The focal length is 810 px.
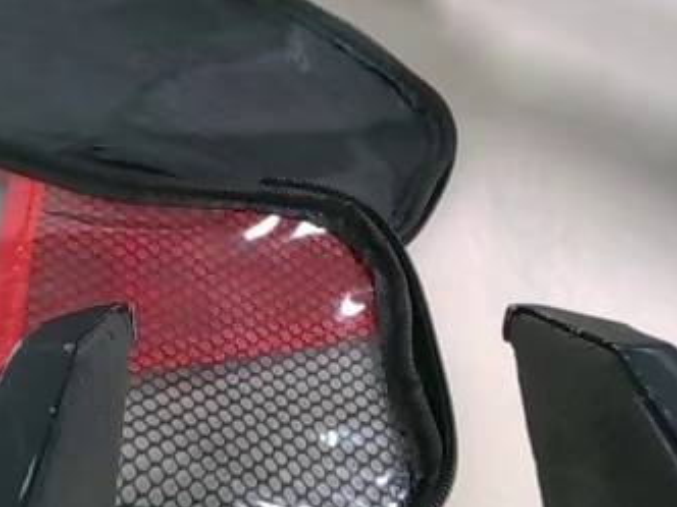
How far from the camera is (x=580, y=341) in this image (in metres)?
0.089

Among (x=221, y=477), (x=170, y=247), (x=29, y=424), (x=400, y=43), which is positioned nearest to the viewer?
(x=29, y=424)

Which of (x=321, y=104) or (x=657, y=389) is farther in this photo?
(x=321, y=104)

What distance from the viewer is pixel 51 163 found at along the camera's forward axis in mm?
240

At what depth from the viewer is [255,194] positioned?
0.795 ft

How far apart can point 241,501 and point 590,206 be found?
0.581ft

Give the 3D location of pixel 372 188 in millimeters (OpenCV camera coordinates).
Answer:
(11, -22, 269)

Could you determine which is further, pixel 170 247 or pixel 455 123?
pixel 455 123

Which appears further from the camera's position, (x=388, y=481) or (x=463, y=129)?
(x=463, y=129)

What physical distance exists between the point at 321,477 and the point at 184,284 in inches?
2.62

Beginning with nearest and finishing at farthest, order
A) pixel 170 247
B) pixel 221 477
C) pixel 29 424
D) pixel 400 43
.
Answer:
pixel 29 424 → pixel 221 477 → pixel 170 247 → pixel 400 43

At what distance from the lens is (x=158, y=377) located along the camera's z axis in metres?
0.199

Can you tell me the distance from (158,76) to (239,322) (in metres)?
0.129

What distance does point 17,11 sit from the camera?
12.90 inches

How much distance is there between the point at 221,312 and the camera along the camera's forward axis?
0.218 m

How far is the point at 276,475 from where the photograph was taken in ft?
0.617

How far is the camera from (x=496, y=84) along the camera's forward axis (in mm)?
352

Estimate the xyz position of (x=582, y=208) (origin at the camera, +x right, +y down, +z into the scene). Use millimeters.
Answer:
(86, -16, 295)

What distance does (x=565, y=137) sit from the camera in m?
0.330

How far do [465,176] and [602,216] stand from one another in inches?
1.95

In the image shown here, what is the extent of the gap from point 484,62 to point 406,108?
71 mm

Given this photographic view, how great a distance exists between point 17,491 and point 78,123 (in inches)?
9.08

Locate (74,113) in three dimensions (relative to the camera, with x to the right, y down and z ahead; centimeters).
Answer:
(-9.4, -5.0, 27.7)
